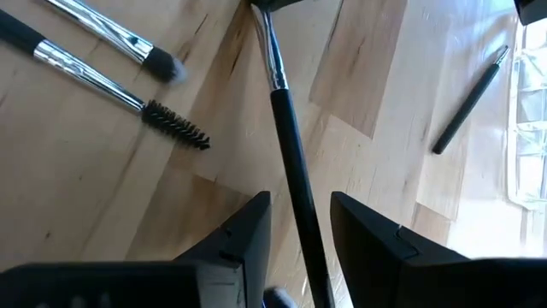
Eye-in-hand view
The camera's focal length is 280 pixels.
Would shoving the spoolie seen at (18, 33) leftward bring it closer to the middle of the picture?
no
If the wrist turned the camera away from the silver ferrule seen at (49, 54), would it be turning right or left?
right
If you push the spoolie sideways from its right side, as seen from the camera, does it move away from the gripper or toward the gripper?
away from the gripper
